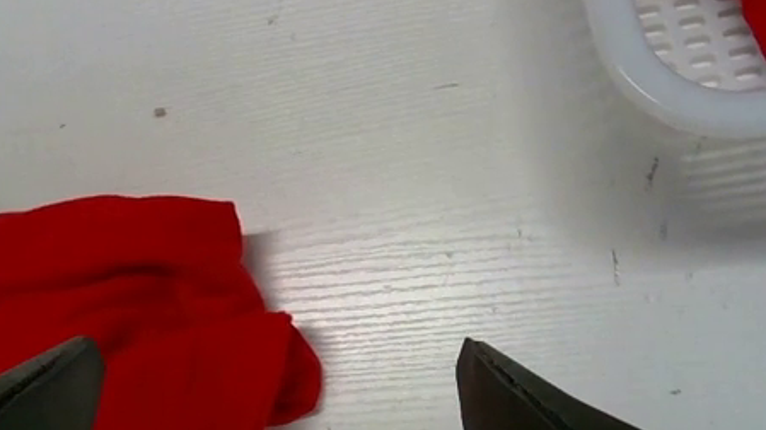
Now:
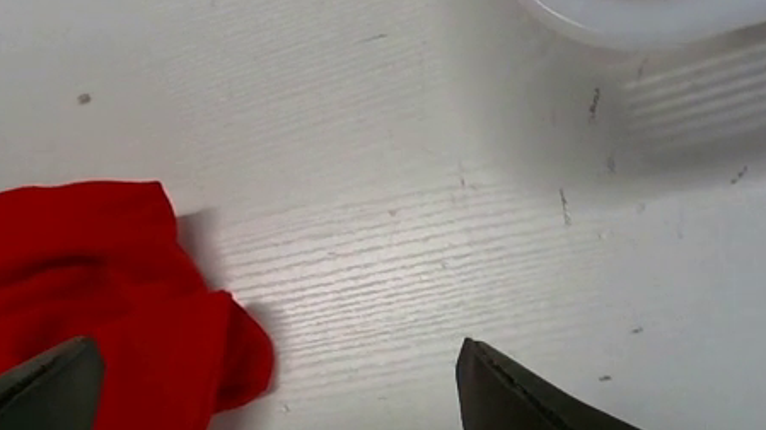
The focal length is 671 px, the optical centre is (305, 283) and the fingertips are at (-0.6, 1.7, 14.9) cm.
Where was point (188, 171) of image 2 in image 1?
[254, 193]
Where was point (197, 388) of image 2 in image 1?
[251, 401]
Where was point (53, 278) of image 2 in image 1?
[126, 285]
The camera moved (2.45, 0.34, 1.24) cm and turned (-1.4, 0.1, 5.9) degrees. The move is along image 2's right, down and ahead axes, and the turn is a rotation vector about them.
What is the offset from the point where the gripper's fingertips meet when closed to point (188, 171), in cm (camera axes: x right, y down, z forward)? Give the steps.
In image 1: (254, 193)
Lens distortion: small
Corrected for the turn = (254, 193) rotated by (1.4, -0.1, -5.9) degrees = (243, 182)
Shift in x = 243 - 188 = 55 px
Pixels from centre = 243 - 305 = -62 px
Depth = (focal length * move right - pixels from centre * move ahead) / shift = (671 * 2.45 - (-62) * 1.24) / 55 = (1643.95 - (-76.88)) / 55 = 1720.83 / 55 = 31.3 cm
Right of the camera = (x - centre x) * depth / focal length = (188 - 305) * 31.3 / 671 = -5.5 cm
Down from the camera = (y - centre y) * depth / focal length = (171 - 283) * 31.3 / 671 = -5.2 cm
Offset = (right, down, depth) - fingertips = (-5.5, -5.2, 31.3) - (-0.6, 1.7, 14.9) = (-4.9, -6.9, 16.4) cm
Between the fingers? no
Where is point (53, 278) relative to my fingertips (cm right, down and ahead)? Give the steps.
In image 1: (126, 285)
Lens distortion: small
Corrected for the turn = (126, 285) rotated by (1.4, -0.1, -5.9) degrees = (125, 287)
Shift in x = 125 - 53 = 72 px
Pixels from centre = 125 - 305 = -180 px
Depth = (focal length * move right - pixels from centre * move ahead) / shift = (671 * 2.45 - (-180) * 1.24) / 72 = (1643.95 - (-223.2)) / 72 = 1867.15 / 72 = 25.9 cm
Right of the camera = (x - centre x) * depth / focal length = (53 - 305) * 25.9 / 671 = -9.7 cm
Down from the camera = (y - centre y) * depth / focal length = (278 - 283) * 25.9 / 671 = -0.2 cm
Offset = (right, down, depth) - fingertips = (-9.7, -0.2, 25.9) - (-0.6, 1.7, 14.9) = (-9.1, -1.9, 11.0) cm
Between the fingers? no
